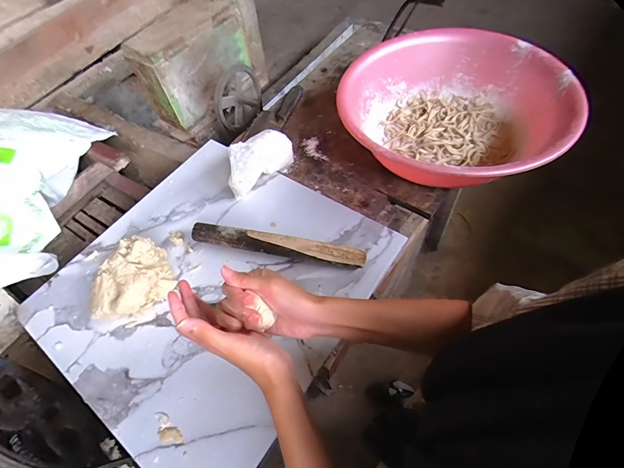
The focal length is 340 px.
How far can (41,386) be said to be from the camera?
595 millimetres

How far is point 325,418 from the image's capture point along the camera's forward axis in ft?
3.961

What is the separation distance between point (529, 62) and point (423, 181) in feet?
1.106

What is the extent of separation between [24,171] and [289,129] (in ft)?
2.373

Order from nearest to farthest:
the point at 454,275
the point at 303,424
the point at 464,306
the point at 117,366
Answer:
the point at 303,424 → the point at 464,306 → the point at 117,366 → the point at 454,275

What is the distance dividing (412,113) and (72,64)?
1470 mm

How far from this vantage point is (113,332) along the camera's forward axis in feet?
1.805

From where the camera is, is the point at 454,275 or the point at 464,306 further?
the point at 454,275

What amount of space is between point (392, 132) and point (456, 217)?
1.027m

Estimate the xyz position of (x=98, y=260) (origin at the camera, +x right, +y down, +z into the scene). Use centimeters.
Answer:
(-39.7, 4.9, 63.0)

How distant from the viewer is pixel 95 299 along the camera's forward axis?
1.752ft

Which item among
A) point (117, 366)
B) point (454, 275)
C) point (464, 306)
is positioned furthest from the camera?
point (454, 275)

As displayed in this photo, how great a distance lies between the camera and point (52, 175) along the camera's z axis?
3.153ft

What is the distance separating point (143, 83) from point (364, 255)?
34.15 inches

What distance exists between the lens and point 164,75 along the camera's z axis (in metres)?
0.928

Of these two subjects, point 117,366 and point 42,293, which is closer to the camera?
point 117,366

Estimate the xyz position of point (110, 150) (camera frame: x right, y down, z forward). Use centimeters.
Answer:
(-58.9, -24.3, 99.2)

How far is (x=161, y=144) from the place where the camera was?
3.633 ft

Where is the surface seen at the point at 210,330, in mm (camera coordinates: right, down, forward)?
(-91, 87, 305)

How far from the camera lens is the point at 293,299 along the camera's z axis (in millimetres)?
345

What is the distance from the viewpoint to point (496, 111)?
72.4 cm

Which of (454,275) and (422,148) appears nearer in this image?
(422,148)

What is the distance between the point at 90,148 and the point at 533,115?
1167 mm
